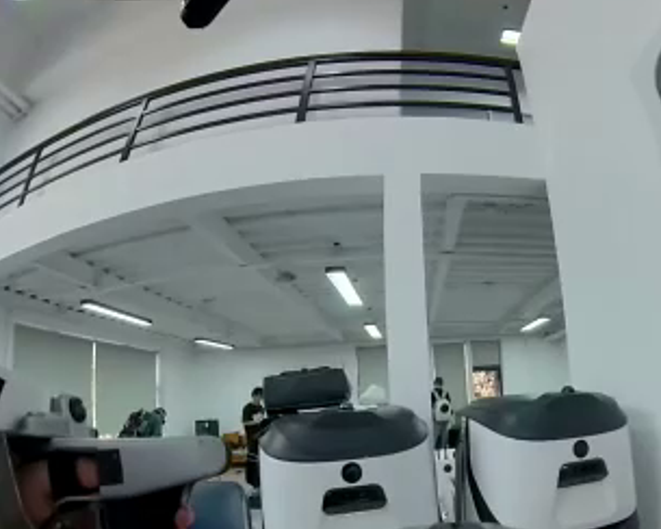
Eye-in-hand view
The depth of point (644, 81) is 0.6 m.
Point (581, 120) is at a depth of 1.3 m.
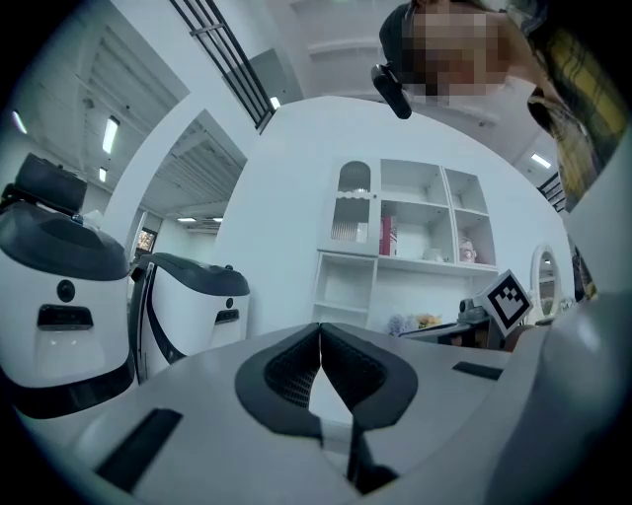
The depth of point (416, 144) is 1.1 m.
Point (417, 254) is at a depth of 0.8 m.
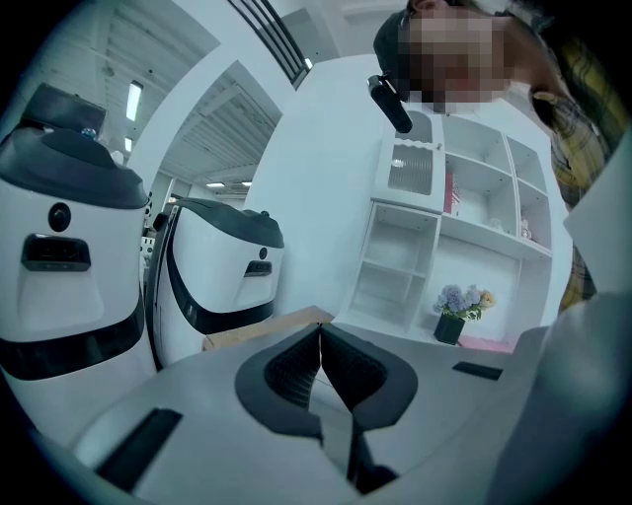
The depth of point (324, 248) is 0.9 m.
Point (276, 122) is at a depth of 1.4 m.
